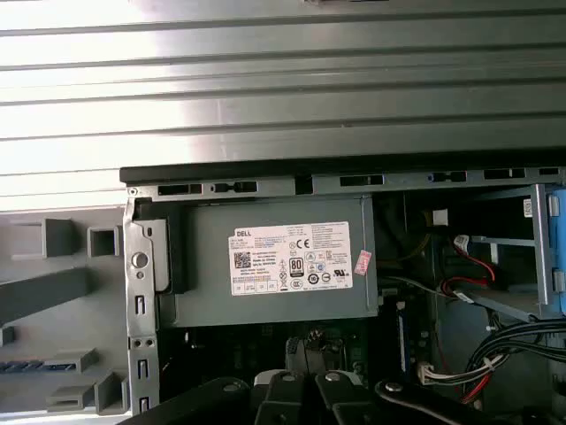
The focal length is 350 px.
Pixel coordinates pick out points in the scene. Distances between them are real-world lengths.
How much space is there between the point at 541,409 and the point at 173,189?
1.433 ft

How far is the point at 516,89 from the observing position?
38.8cm

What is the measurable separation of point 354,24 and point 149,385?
1.305 ft

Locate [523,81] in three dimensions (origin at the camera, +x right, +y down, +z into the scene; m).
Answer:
(0.271, -0.152, 0.389)

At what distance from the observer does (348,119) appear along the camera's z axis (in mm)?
385

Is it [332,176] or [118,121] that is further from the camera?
[118,121]

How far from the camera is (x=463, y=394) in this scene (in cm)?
32.5

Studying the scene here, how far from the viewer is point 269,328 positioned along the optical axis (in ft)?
1.175

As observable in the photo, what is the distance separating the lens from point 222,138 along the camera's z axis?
38.2 cm

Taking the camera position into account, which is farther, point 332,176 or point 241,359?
point 241,359

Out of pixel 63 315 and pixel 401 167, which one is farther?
pixel 63 315

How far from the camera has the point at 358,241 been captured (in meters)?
0.224

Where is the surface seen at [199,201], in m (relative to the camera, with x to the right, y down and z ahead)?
(-0.051, -0.010, 0.216)

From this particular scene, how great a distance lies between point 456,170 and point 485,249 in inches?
5.19

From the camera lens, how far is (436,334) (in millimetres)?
364

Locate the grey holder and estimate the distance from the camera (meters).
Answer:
(66, 293), 0.335 meters

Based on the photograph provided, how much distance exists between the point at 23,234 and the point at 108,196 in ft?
0.319

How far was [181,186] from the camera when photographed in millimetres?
214
